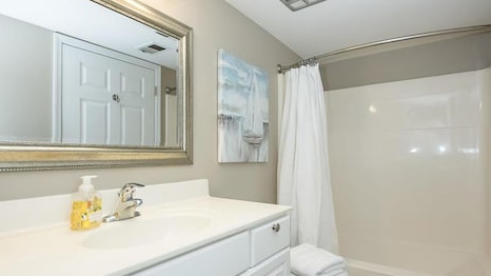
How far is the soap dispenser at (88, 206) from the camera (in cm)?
94.6
